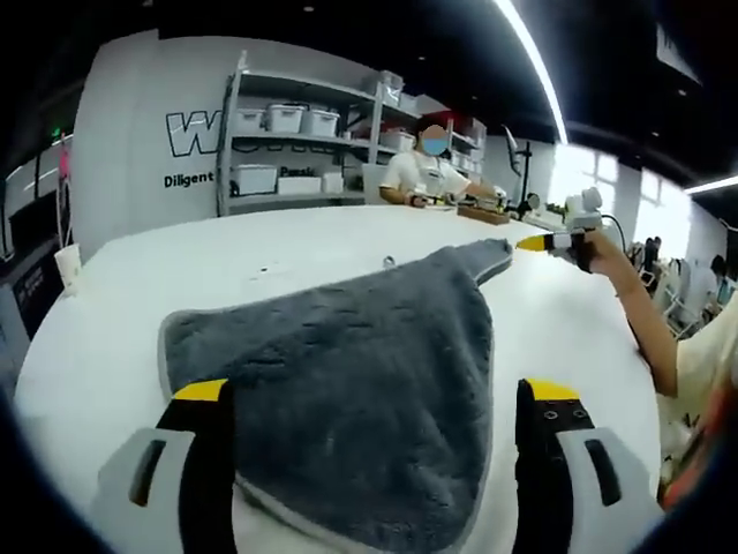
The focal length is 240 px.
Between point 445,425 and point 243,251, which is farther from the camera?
point 243,251

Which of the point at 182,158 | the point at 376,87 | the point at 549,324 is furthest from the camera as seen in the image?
the point at 376,87

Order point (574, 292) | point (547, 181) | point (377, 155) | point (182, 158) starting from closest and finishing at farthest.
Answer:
point (574, 292)
point (182, 158)
point (377, 155)
point (547, 181)

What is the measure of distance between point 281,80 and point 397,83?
58.63 inches

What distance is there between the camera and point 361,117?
109.31 inches

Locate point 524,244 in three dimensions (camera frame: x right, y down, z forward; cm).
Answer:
(23.6, -5.2, 33.0)

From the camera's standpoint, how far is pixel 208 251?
433 millimetres

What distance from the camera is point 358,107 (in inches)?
100.34

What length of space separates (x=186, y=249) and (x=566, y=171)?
6104 mm

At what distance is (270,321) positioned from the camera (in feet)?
0.708

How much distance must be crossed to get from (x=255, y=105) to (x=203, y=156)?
740mm

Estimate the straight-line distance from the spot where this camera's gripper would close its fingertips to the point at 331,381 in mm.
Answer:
65

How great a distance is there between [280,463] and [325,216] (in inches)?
32.52

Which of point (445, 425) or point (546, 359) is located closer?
point (445, 425)

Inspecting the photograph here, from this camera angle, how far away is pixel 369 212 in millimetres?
995

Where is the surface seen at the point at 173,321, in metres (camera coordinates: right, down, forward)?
(-0.191, 0.042, 0.172)

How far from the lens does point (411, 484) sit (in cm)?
10.2

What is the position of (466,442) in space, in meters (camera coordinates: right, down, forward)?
(0.063, 0.112, 0.129)

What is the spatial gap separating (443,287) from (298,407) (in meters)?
0.218

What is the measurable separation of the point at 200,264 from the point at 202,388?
371mm

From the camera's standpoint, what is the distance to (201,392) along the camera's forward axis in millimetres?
83

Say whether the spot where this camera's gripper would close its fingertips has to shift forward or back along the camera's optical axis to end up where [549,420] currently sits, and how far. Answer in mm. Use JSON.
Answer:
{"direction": "back", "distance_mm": 62}

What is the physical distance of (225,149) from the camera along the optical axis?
1.411m

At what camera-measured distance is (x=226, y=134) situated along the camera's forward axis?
1.373 metres

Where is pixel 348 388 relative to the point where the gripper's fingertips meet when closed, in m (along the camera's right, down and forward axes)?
(-0.016, 0.034, 0.047)

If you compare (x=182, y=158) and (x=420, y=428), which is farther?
(x=182, y=158)

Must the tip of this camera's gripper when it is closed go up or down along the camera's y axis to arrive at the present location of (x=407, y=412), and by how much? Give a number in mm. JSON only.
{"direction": "down", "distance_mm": 47}
